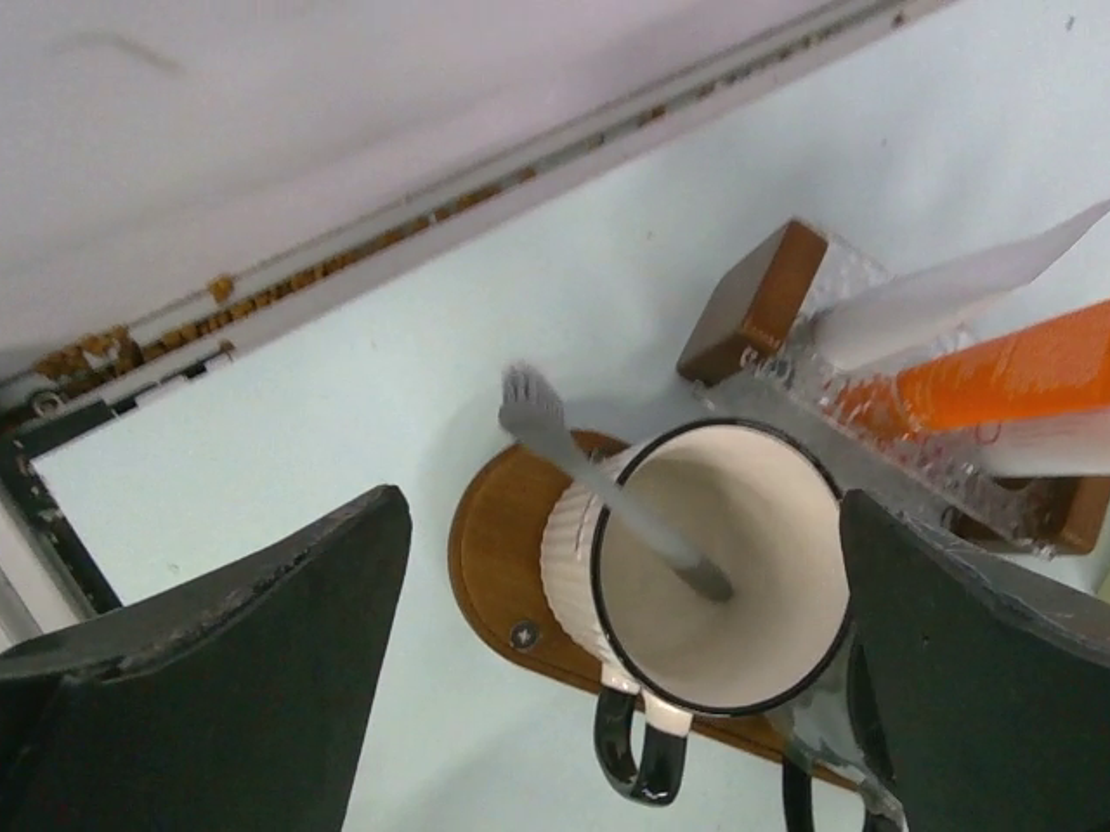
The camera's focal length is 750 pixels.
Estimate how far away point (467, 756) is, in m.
0.306
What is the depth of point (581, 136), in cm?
42.1
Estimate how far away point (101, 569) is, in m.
0.278
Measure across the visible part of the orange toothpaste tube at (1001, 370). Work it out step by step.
True size ≈ 3.2 cm
Endpoints: (992, 340), (1017, 418)
Apparent size = √((1017 − 992)² + (418 − 340)²) = 82 px
